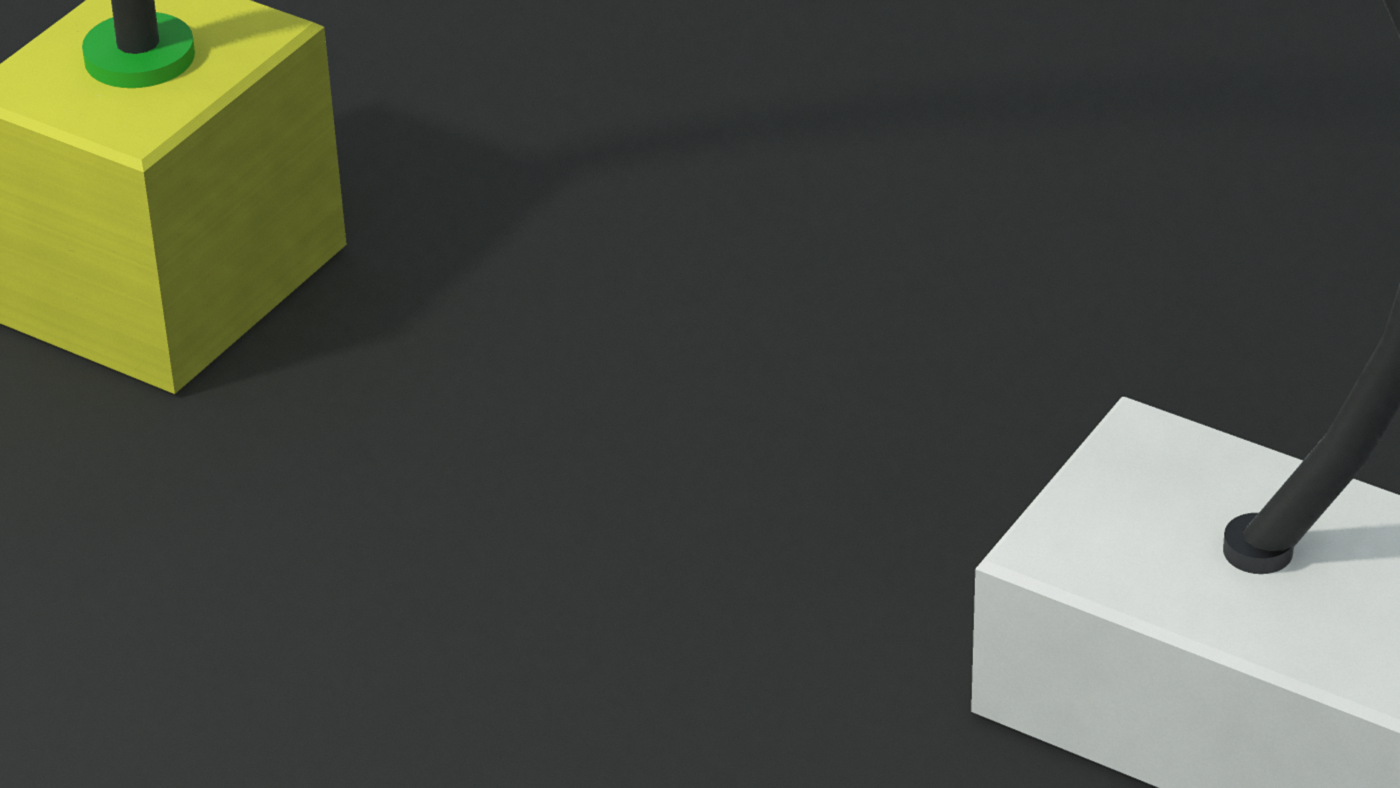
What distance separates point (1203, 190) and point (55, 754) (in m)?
0.38

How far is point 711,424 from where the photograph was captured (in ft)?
3.39

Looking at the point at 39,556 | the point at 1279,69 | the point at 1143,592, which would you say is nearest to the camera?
the point at 1143,592

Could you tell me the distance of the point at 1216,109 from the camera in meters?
1.14

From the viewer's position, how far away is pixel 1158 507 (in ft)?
3.03

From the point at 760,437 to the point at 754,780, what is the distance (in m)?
0.13

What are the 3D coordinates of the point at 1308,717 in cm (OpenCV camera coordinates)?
(13.9, 7.4, 87.8)

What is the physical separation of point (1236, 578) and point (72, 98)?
34.0 cm

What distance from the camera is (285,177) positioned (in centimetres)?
105.8

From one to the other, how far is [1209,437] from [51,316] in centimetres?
32.6

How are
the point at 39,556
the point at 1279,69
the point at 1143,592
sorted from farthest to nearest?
1. the point at 1279,69
2. the point at 39,556
3. the point at 1143,592

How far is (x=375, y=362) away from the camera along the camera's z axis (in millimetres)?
1057

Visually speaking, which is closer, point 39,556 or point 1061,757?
point 1061,757

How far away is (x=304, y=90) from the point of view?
3.451ft

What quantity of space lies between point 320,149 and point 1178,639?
308 mm

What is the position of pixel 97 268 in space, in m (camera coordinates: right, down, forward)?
(-0.162, -0.034, 1.033)

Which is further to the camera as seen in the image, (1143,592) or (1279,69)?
(1279,69)

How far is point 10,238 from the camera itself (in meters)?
1.05

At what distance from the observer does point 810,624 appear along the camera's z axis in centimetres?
97.0

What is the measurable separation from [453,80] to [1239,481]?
0.33m

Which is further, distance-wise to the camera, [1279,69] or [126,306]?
[1279,69]

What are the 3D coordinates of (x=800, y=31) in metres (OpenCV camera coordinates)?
(0.031, -0.112, 1.180)

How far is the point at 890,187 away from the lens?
3.659ft
